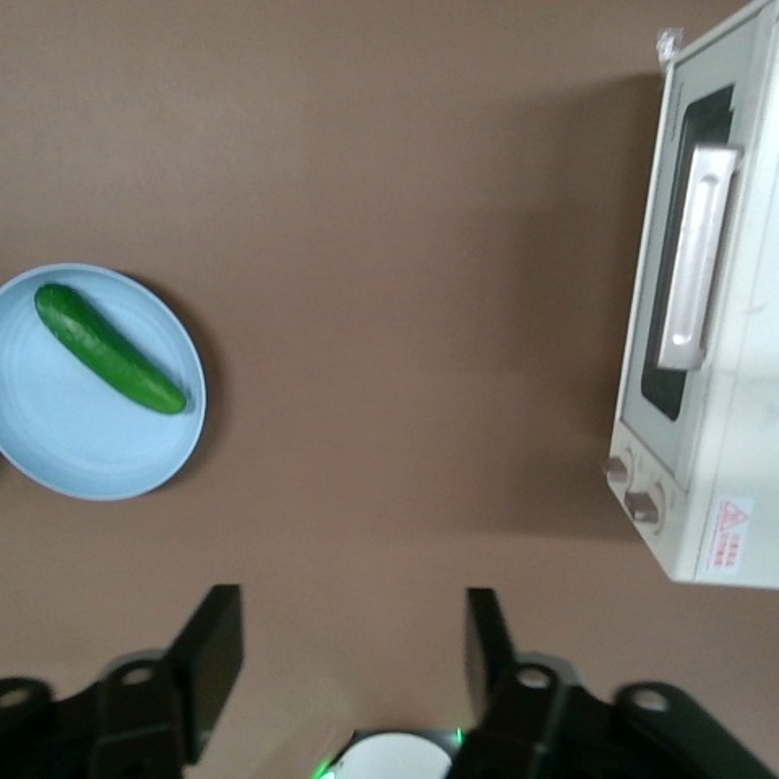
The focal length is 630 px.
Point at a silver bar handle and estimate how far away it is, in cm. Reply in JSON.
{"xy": [680, 349], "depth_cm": 39.1}
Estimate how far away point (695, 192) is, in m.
0.367
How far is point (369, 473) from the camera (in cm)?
62.0
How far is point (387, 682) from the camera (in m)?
0.683
